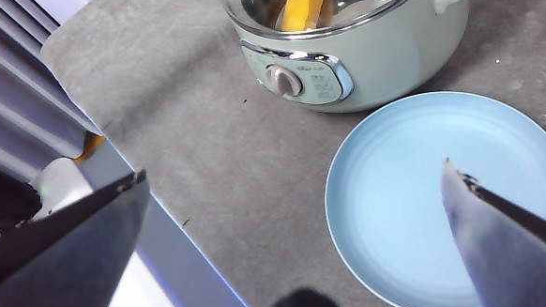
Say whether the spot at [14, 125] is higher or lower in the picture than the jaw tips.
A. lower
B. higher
B.

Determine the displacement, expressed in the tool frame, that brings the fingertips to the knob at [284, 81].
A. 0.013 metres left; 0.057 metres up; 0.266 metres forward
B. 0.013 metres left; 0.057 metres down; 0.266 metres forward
B.

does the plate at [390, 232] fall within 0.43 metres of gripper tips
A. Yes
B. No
A.

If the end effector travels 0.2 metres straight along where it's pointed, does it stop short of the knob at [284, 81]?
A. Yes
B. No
A.

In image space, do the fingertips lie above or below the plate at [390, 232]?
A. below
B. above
B.

